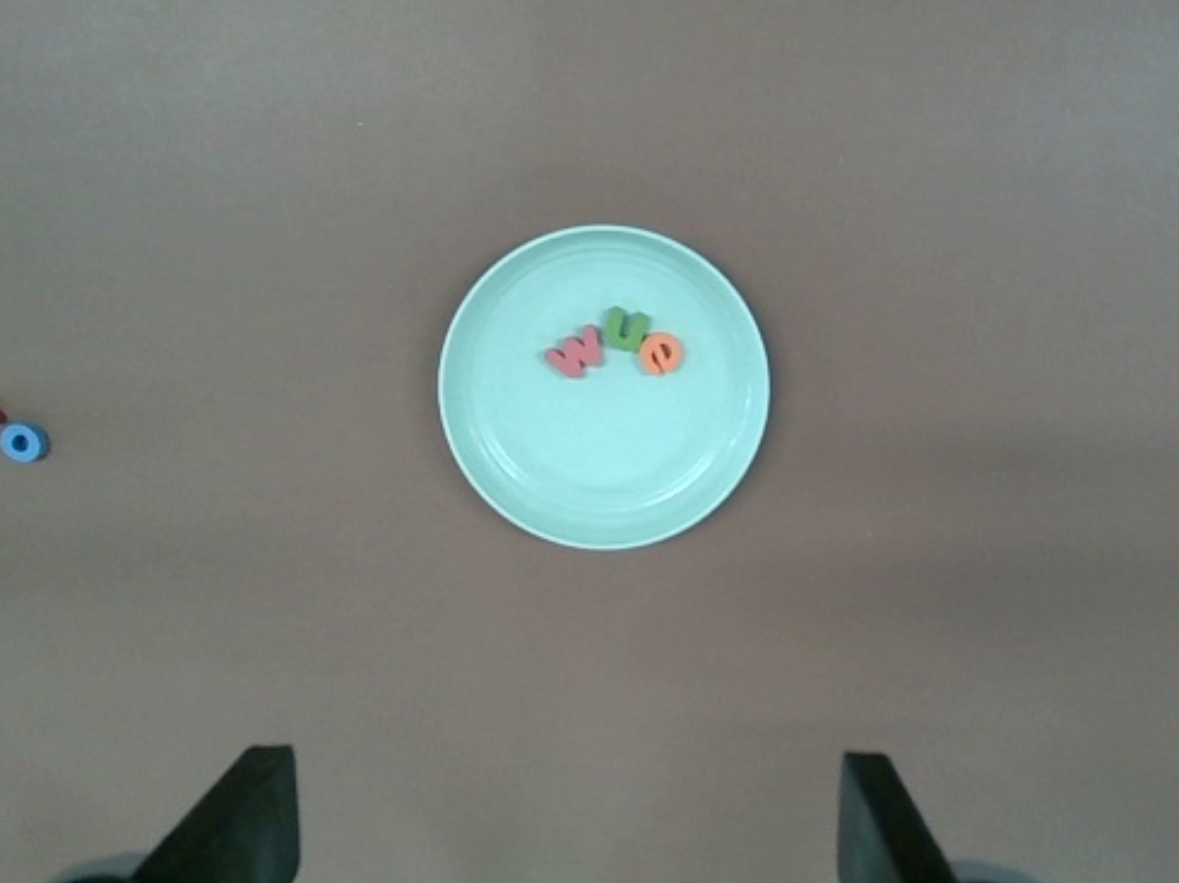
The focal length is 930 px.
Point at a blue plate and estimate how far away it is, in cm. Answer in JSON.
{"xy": [614, 455], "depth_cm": 59.0}
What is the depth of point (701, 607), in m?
0.621
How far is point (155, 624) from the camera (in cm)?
63.0
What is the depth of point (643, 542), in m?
0.587
